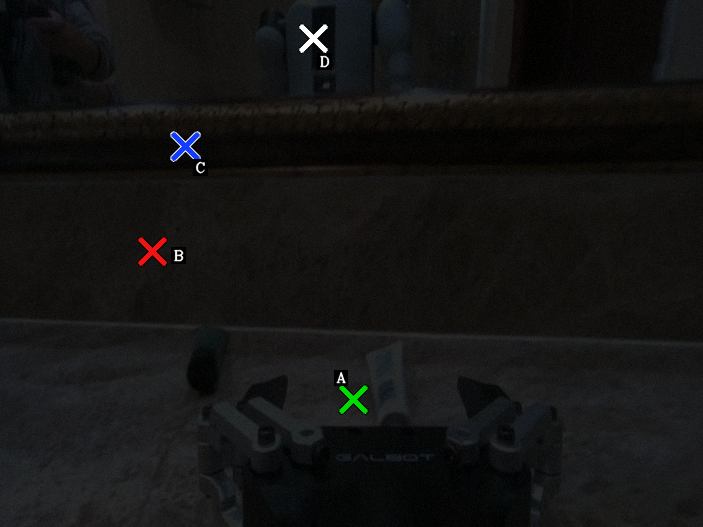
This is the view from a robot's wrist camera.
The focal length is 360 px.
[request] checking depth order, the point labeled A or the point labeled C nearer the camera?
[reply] Of the point labeled A and the point labeled C, the lower depth value goes to the point labeled A.
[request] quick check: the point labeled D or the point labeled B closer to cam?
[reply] From the camera's viewpoint, the closer of the point labeled D and the point labeled B is the point labeled B.
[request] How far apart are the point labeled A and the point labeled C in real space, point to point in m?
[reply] From the point labeled A to the point labeled C it is 0.254 m.
